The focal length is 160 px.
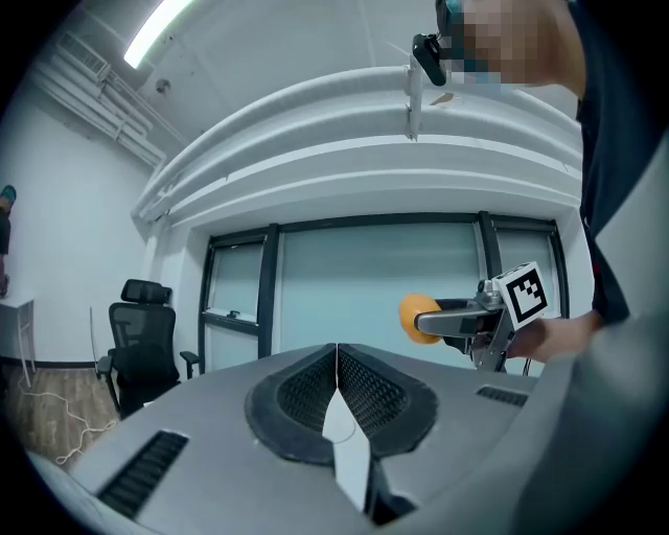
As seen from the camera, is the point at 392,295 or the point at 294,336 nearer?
the point at 392,295

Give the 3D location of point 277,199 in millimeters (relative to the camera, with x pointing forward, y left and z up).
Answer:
(1036, 414, 483)

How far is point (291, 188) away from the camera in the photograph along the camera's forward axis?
3.395ft

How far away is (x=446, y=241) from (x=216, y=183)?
1.947 m

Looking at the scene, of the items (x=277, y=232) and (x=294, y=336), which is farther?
(x=277, y=232)

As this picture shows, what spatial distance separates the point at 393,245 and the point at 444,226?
434mm

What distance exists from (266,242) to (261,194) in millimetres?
406

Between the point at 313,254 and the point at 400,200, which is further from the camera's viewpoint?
the point at 313,254

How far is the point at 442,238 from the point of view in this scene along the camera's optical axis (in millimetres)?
1030

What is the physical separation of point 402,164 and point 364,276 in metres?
0.798

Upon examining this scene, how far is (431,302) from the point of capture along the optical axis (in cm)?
23.0

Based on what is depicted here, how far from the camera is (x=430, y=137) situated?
2.267 feet

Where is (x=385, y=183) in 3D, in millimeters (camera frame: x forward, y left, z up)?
(851, -295, 496)

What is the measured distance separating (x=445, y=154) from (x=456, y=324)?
1.081m

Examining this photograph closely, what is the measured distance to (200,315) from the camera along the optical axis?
54.13 inches

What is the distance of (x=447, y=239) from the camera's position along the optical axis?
1017 millimetres

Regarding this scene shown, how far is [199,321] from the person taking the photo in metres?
1.358

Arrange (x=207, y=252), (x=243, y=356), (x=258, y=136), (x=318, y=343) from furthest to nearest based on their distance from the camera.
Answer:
(x=207, y=252), (x=243, y=356), (x=318, y=343), (x=258, y=136)

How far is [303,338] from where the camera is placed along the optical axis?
115.7cm

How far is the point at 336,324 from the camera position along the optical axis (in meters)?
1.115

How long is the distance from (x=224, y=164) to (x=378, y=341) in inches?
63.96

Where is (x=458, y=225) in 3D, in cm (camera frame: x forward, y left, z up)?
(101.0, -94.0, 31.9)

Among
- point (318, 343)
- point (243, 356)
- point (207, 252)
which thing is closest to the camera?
point (318, 343)
